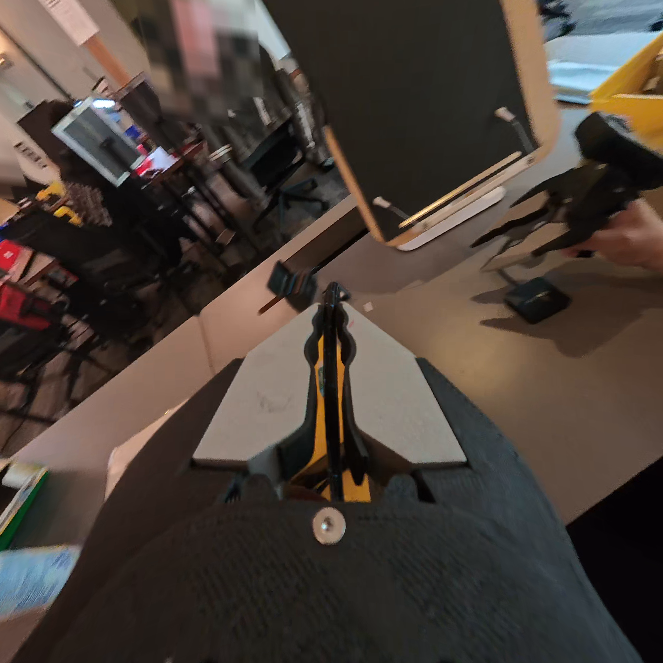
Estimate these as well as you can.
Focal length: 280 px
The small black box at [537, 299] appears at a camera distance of 41.2 centimetres.
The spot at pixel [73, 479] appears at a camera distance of 63.4 centimetres.
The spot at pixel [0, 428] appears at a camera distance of 246.6 centimetres.
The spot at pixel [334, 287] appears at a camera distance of 14.8 centimetres.
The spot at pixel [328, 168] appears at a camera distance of 246.7 centimetres.
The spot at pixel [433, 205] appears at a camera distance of 46.8 centimetres.
